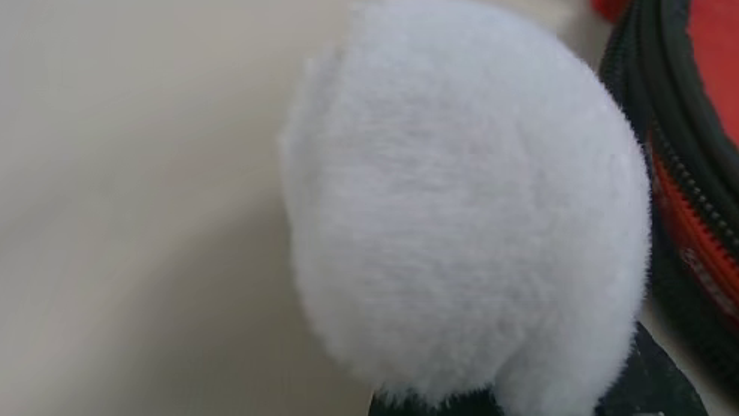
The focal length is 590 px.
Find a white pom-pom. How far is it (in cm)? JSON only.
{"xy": [470, 205], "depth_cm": 5.7}
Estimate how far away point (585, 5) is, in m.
0.153
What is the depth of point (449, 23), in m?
0.063
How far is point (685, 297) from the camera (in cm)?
10.5
